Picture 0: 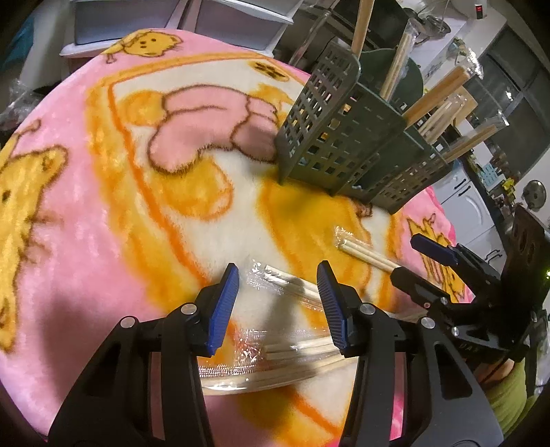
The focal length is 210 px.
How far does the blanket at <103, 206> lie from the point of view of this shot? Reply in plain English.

Maybe 10.1 centimetres.

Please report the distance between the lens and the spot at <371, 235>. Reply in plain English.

Roughly 20.5 centimetres.

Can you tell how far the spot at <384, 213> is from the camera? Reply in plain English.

Close to 24.4 centimetres.

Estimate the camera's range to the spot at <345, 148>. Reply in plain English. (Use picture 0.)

About 16.1 centimetres.

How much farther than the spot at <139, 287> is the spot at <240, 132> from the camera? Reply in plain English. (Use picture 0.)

Around 10.4 centimetres, I think.

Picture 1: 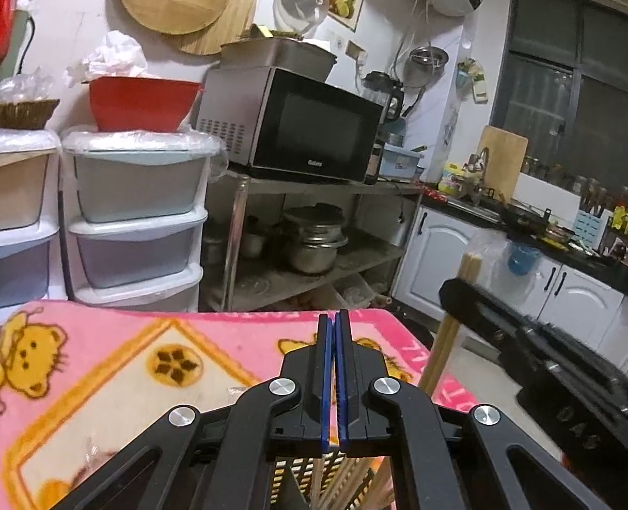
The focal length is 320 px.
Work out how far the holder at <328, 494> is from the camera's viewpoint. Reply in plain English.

About 23.5 centimetres from the camera.

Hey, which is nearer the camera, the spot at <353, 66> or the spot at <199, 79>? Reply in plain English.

The spot at <199, 79> is nearer the lens.

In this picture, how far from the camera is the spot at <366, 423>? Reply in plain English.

Around 6.9 centimetres.

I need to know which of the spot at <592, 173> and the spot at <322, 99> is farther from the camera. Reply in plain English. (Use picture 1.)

It's the spot at <592, 173>.

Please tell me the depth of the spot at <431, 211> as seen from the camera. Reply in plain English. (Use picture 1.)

About 160.5 centimetres.

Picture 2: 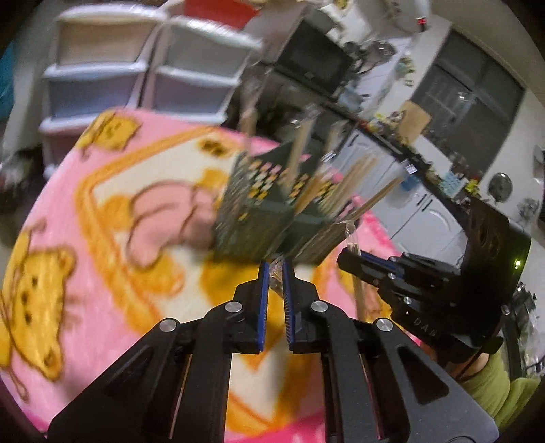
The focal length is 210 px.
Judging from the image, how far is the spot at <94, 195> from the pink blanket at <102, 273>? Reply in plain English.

Close to 13.1 centimetres.

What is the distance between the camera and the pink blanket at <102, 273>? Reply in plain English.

The pink blanket at <102, 273> sits about 17.2 centimetres away.

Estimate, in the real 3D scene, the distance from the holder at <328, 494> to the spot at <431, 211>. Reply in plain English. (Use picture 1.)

Looks like 156.8 centimetres.

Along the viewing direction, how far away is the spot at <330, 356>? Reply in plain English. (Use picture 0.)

Depth: 11.7 centimetres.

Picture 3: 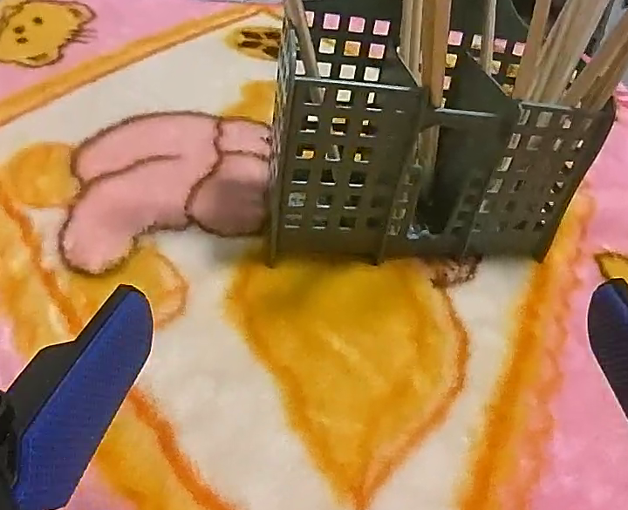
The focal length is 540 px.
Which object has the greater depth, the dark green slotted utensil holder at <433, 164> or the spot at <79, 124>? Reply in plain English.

The spot at <79, 124> is the farther one.

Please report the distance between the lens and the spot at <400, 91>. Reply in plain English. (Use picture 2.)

I'd say 160.6 centimetres.

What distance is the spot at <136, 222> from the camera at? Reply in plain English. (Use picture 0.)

About 10.9 centimetres.

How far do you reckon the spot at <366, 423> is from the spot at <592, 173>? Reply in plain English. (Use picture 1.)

roughly 235.5 centimetres

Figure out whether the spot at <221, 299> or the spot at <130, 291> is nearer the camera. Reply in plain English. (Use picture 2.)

The spot at <130, 291> is closer to the camera.

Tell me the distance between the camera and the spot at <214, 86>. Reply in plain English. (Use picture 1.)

Its depth is about 82.2 centimetres.

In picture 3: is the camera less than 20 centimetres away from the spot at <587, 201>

No.

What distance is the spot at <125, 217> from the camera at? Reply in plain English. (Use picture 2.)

23.5 centimetres.

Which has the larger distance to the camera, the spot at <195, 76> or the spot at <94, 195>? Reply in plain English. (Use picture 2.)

It's the spot at <195, 76>.

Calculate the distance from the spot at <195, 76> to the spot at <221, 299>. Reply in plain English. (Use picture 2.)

About 64.0 centimetres, straight-line.

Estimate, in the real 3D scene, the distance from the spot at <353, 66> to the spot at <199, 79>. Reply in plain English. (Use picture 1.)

Roughly 84.2 centimetres in a straight line.

